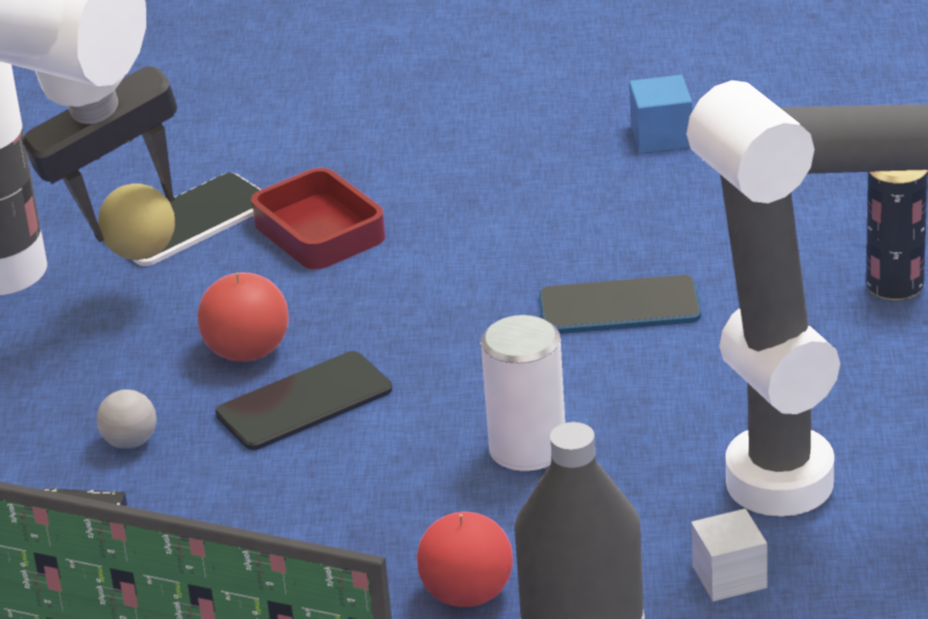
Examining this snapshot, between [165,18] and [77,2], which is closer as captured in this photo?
[77,2]

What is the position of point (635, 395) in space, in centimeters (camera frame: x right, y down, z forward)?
(15.1, 7.5, 247.6)

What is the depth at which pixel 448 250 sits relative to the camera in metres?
2.684

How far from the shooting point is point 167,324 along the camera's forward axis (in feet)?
8.576

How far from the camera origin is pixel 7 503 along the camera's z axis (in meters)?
1.774

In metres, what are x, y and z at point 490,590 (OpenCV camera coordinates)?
(0.021, 0.222, 2.228)

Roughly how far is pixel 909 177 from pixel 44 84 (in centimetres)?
76.0

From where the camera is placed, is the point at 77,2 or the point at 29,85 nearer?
the point at 77,2

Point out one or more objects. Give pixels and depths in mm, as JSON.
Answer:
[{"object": "can", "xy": [522, 391], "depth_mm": 2343}, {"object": "block", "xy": [729, 554], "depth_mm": 2222}]

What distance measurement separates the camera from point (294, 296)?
8.655ft

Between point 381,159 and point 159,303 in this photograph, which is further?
point 381,159

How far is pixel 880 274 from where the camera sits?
2553 millimetres

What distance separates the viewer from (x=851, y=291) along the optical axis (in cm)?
258.4

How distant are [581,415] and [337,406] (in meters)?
0.214

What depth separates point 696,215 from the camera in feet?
8.880

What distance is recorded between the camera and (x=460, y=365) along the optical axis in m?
2.530

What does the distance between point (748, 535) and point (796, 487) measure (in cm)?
8.9

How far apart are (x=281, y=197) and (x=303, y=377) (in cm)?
29.3
